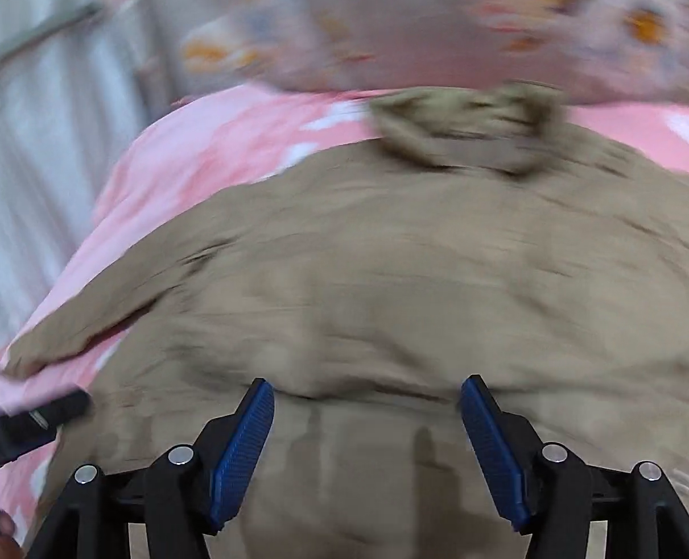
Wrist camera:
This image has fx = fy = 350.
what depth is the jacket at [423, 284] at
21.7 cm
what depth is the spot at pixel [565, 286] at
18.7 cm
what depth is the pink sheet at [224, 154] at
49.3 cm
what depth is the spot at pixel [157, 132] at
56.3 cm
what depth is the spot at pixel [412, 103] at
37.5 cm
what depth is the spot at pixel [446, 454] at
14.9 cm
